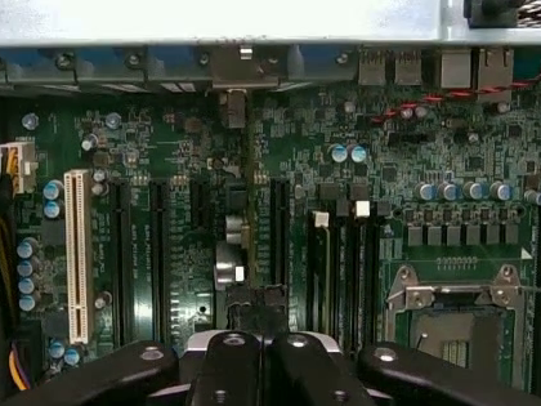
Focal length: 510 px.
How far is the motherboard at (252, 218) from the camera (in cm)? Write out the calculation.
True span ≈ 27.5 cm
Opposite edges: (16, 213), (538, 226)
Span in the image = √((538 − 16)² + (226 − 213)²) = 522 px
Distance from the camera = focal length × true span / span in the image = 510 × 27.5 / 522 = 26.9 cm
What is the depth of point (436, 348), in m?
0.27
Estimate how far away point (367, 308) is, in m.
0.27
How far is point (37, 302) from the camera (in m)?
0.26
